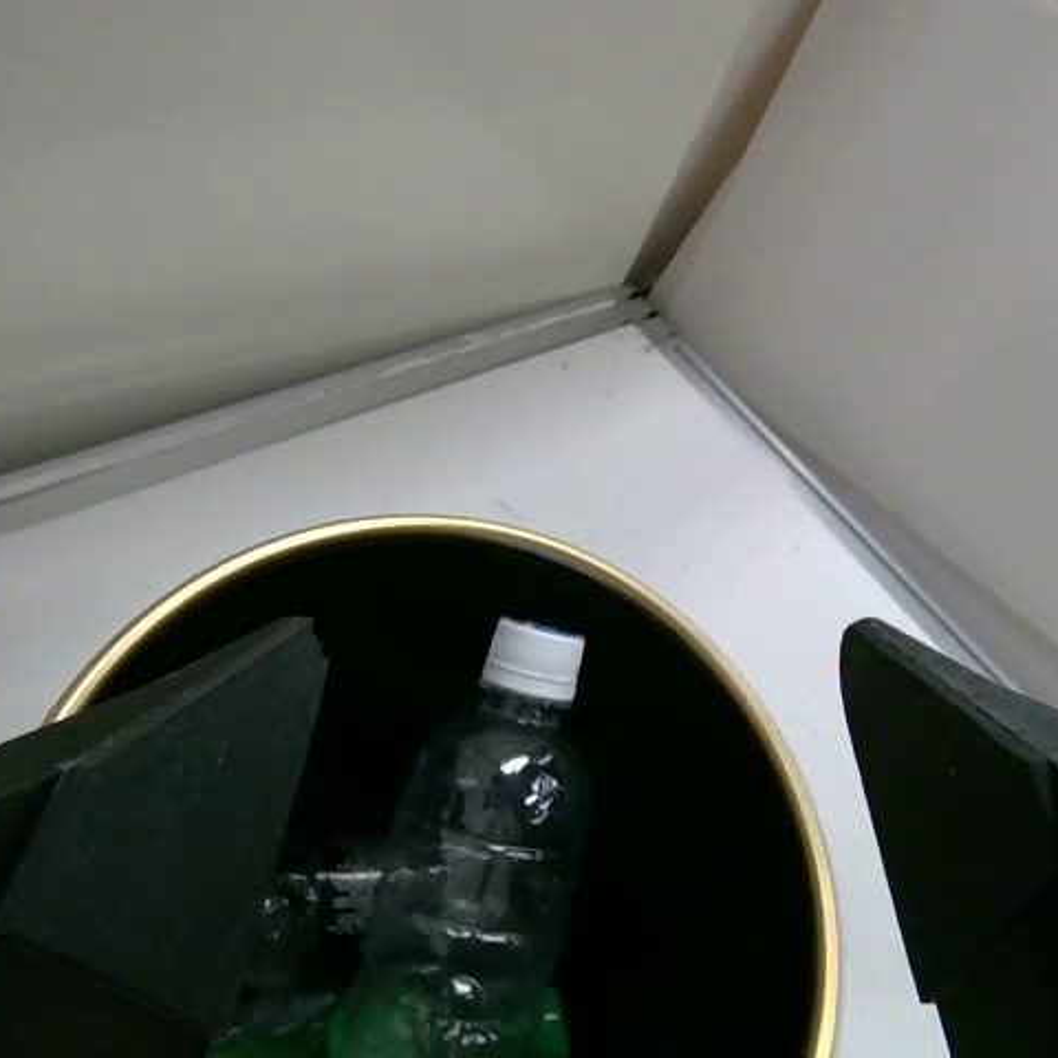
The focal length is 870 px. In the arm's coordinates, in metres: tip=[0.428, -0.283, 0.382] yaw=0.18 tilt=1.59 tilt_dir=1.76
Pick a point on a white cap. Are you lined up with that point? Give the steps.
White cap: at (536, 653)
Going straight down, the gripper lands at: (389, 922)
Error right in the image ≈ 0.027 m
Error up in the image ≈ 0.075 m
Image right, in the arm's axes = (cos(yaw), sin(yaw)) = (cos(0.18), sin(0.18)) = (0.984, 0.179)
Image up, in the arm's axes = (-sin(yaw), cos(yaw)) = (-0.179, 0.984)
Move = error right * image right + error up * image up = 0.027 * (0.984, 0.179) + 0.075 * (-0.179, 0.984) = (0.013, 0.079) m
Goal = tip + move = (0.428, -0.283) + (0.013, 0.079) = (0.441, -0.204) m
Length of the move = sqrt(0.013^2 + 0.079^2) = 0.080 m
Lined up (within 0.02 m)? 0.080 >= 0.02, so no
